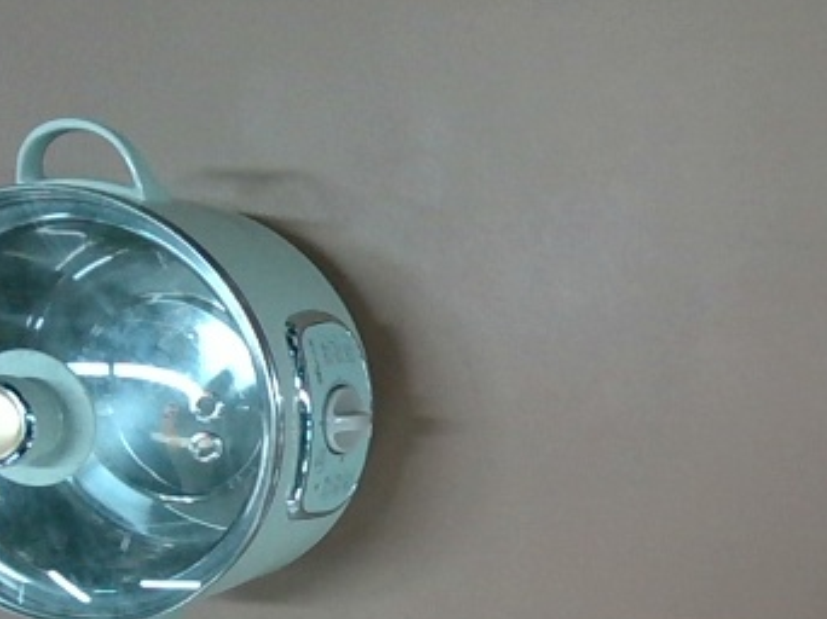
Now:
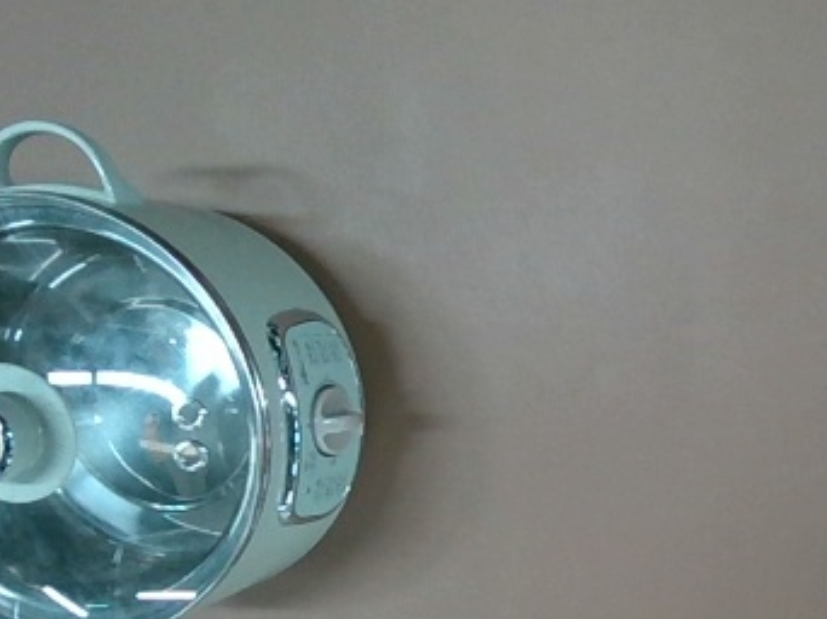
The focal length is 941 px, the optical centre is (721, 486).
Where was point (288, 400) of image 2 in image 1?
[302, 398]
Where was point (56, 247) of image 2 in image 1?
[84, 240]
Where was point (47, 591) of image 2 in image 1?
[52, 575]
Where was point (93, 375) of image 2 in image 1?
[110, 367]
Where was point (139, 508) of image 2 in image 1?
[147, 499]
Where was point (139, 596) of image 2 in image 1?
[143, 584]
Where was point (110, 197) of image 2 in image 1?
[139, 194]
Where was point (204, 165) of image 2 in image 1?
[229, 168]
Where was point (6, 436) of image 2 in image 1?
[28, 420]
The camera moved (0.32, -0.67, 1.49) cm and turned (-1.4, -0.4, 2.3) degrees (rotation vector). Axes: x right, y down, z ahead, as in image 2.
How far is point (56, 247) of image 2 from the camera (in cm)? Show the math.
In image 1: (84, 240)
Lens distortion: small
With the camera's turn undone = (84, 240) rotated by (1.4, 0.4, -2.3) degrees = (80, 242)
Shift in x = 80 − 56 = 24 px
Pixels from centre = 80 − 721 = -641 px
Depth = (focal length × move right − pixels from centre × move ahead) / shift = (941 × 0.32 − (-641) × 1.49) / 24 = (301.12 − (-955.09)) / 24 = 1256.21 / 24 = 52.3 cm
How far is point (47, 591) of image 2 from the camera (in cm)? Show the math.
In image 1: (52, 575)
Lens distortion: too large to triangulate
Depth by eye ≈ 53.7 cm
